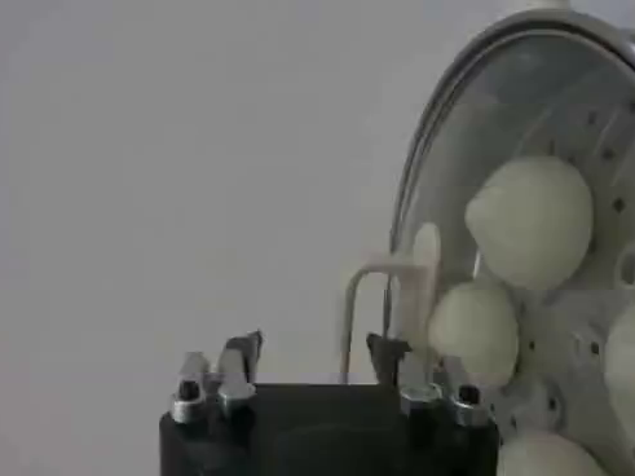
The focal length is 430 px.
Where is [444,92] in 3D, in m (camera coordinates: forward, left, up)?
(0.249, -0.073, 0.084)

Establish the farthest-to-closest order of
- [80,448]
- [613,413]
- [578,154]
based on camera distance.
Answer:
[80,448] → [578,154] → [613,413]

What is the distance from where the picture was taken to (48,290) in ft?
1.697

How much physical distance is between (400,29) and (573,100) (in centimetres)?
34.9

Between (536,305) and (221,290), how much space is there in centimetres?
36.9

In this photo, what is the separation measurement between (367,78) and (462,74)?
0.317 m

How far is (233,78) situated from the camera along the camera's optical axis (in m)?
0.511

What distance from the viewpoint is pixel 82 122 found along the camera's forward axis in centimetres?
50.0

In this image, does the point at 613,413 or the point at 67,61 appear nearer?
the point at 613,413

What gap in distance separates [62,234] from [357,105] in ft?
1.309

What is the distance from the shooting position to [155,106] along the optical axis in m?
0.505

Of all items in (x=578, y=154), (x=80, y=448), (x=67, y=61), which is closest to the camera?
(x=578, y=154)

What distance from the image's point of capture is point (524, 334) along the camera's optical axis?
28.5cm

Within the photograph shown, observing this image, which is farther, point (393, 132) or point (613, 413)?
point (393, 132)

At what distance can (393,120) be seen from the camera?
53.4 cm

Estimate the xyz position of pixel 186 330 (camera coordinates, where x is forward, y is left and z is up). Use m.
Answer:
(0.539, 0.168, -0.119)

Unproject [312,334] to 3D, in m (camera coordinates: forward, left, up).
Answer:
(0.553, 0.008, -0.125)

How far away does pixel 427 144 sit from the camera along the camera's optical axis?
28.9cm

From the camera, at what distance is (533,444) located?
24.1cm

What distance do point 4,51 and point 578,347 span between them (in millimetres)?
635

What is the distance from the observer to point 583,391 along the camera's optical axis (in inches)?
9.15

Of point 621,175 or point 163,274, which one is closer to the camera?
point 621,175

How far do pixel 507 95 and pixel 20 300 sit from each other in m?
0.575
